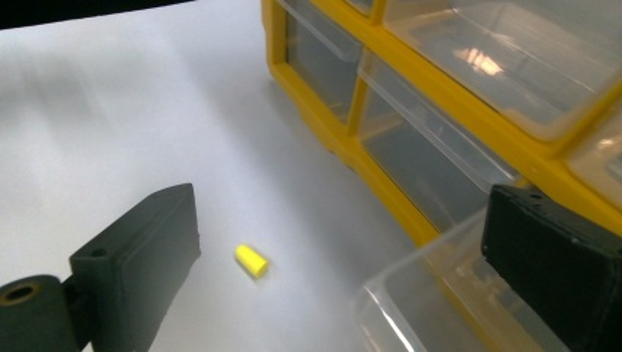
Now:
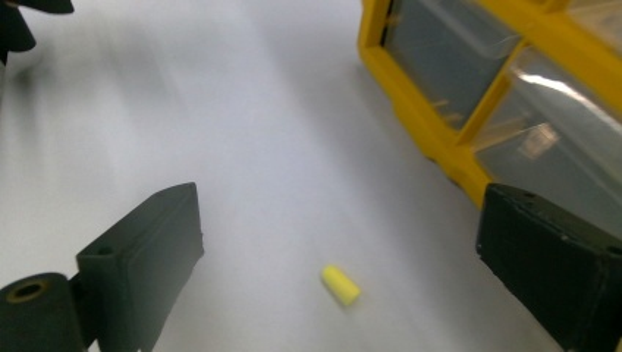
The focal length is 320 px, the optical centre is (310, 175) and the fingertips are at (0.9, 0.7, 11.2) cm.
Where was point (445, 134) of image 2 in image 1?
[338, 129]
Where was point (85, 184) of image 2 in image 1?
[10, 201]
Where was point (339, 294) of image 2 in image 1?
[250, 267]
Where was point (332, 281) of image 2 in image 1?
[243, 257]
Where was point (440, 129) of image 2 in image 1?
[335, 126]
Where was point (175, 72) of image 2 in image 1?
[101, 97]
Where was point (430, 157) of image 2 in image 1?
[329, 150]
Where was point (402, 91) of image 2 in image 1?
[304, 98]
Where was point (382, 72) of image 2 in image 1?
[287, 84]
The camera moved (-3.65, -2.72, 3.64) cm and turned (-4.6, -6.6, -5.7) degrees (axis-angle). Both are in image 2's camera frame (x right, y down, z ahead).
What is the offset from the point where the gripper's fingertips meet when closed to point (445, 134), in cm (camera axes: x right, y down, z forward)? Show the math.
Same point in image 1: (338, 129)
Lens distortion: small
With the camera's turn undone = (338, 129) rotated by (4.6, 6.6, 5.7) degrees = (382, 106)
Parallax in x = 382 - 445 = -63 px
Pixels from centre = 382 - 310 = 72 px
Depth = (focal length * move right - pixels from centre * move ahead) / parallax = (320 * (-3.65) - 72 * 3.64) / (-63) = (-1168 - 262.08) / (-63) = -1430.08 / (-63) = 22.7 cm
Right of the camera = (x - centre x) * depth / focal length = (445 - 310) * 22.7 / 320 = 9.6 cm
Down from the camera = (y - centre y) * depth / focal length = (134 - 175) * 22.7 / 320 = -2.9 cm
Offset = (right, down, depth) - fingertips = (9.6, -2.9, 22.7) - (0.9, 0.7, 11.2) = (8.7, -3.6, 11.5) cm
Between the fingers? no
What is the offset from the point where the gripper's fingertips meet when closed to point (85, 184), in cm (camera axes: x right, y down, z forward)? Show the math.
Same point in image 1: (10, 201)
Lens distortion: small
With the camera's turn undone = (10, 201) rotated by (4.6, 6.6, 5.7) degrees = (73, 149)
Parallax in y = 149 - 184 = -35 px
Pixels from centre = 149 - 175 = -26 px
Depth = (focal length * move down - pixels from centre * move ahead) / parallax = (320 * (-2.72) - (-26) * 3.64) / (-35) = (-870.4 - (-94.64)) / (-35) = -775.76 / (-35) = 22.2 cm
Right of the camera ~ -15.8 cm
Down from the camera ~ 0.6 cm
Offset = (right, down, depth) - fingertips = (-15.8, 0.6, 22.2) - (0.9, 0.7, 11.2) = (-16.7, -0.1, 11.0) cm
Between the fingers? no
